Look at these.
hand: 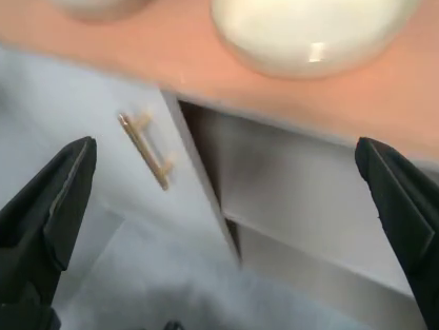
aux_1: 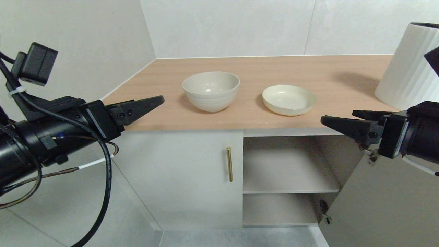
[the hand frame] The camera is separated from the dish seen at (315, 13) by 27.7 centimeters.
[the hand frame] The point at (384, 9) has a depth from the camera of 25.9 centimeters.
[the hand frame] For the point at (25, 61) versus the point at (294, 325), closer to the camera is the point at (25, 61).
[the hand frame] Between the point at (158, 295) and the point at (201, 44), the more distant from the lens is the point at (158, 295).
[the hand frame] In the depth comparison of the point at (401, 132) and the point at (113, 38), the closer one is the point at (401, 132).
